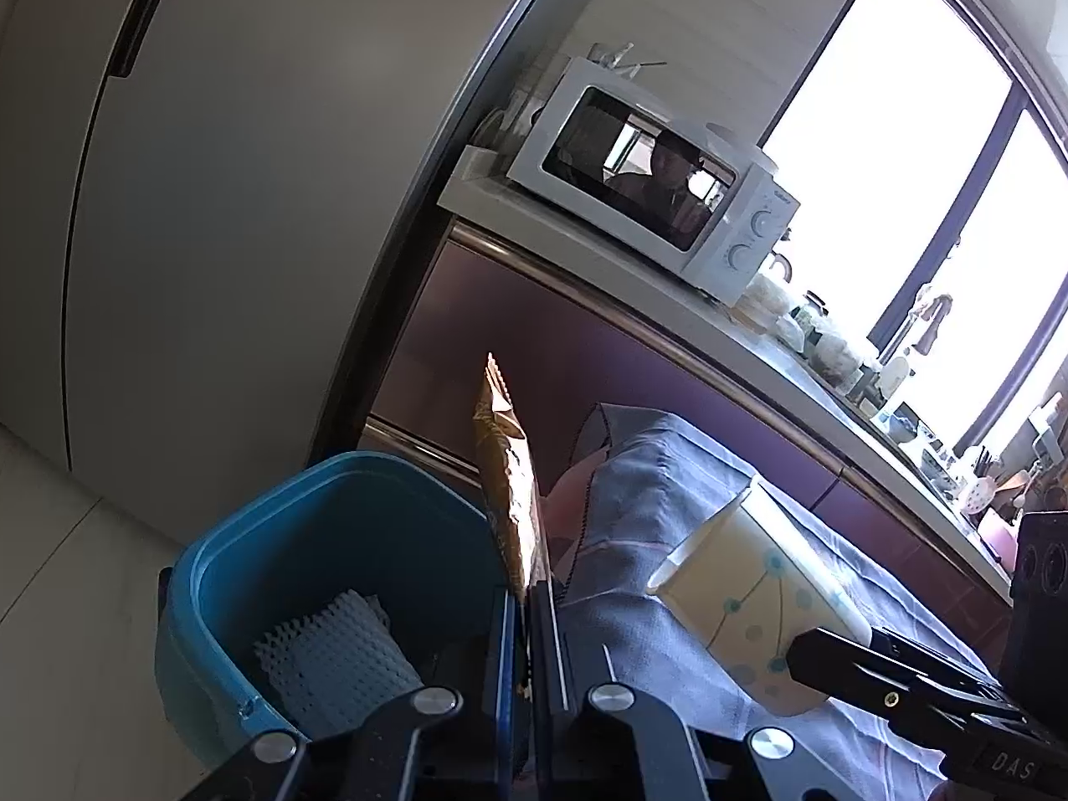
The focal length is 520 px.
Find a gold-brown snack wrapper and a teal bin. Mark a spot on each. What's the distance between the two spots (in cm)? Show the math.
Gold-brown snack wrapper: pixel (500, 438), depth ~ 14.9 cm
Teal bin: pixel (369, 525), depth ~ 34.3 cm
Gap across the image ~ 10.8 cm
Depth gap = 34.3 - 14.9 = 19.4 cm
Total distance = sqrt(gap across the image**2 + depth gap**2) = sqrt(10.8**2 + 19.4**2) = 22.2 cm
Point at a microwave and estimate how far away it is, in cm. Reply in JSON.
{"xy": [695, 200], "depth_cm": 71.5}
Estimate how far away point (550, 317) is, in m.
0.651
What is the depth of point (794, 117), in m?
0.963
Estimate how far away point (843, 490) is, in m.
0.760
